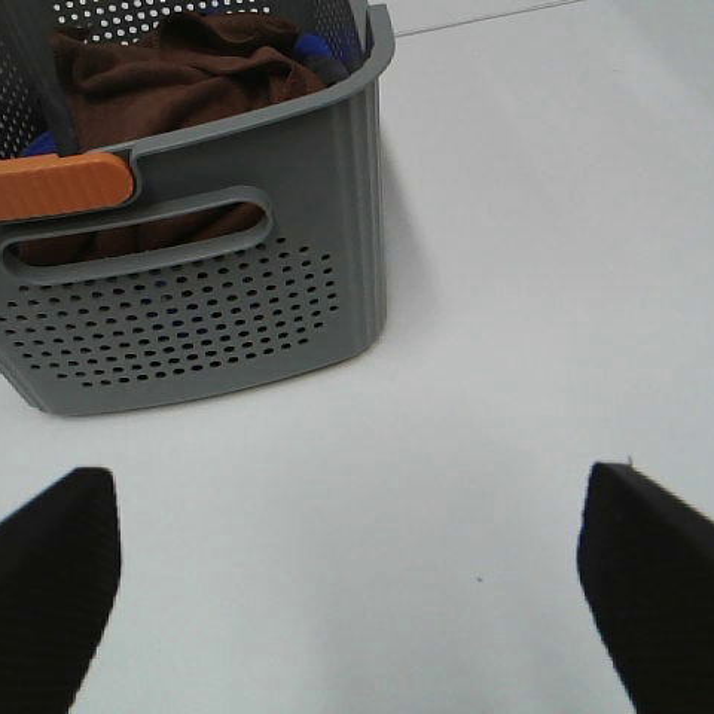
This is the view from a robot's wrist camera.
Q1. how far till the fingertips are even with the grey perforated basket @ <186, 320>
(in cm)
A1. That'd be 26 centimeters.

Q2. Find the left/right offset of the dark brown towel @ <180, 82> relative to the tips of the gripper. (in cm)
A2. Should be 10 centimeters to the left.

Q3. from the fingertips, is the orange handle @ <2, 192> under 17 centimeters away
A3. no

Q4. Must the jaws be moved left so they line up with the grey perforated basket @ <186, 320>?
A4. yes

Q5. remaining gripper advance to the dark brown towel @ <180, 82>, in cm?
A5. The dark brown towel @ <180, 82> is 38 centimeters ahead.

